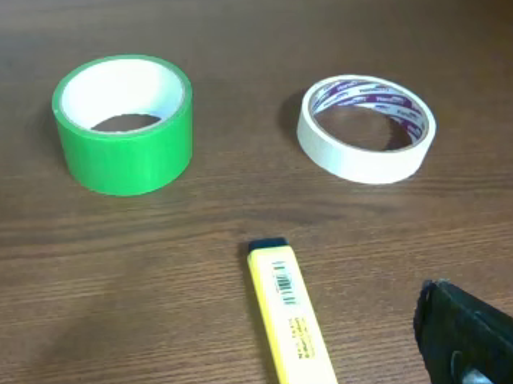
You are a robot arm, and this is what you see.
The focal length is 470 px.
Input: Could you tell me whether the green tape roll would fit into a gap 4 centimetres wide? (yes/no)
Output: no
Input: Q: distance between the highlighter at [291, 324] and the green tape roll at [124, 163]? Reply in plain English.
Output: The green tape roll at [124, 163] lies at a distance from the highlighter at [291, 324] of about 12.9 centimetres.
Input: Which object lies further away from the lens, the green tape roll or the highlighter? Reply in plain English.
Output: Between the green tape roll and the highlighter, the one lying at greater depth is the green tape roll.
